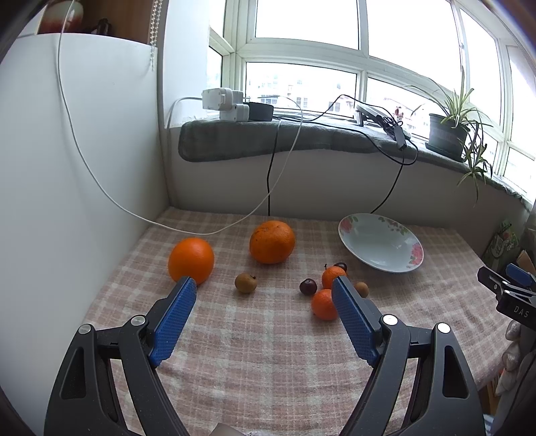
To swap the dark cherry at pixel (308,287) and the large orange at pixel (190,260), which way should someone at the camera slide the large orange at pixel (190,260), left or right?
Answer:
right
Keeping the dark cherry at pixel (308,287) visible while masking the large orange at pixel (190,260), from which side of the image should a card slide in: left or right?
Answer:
left
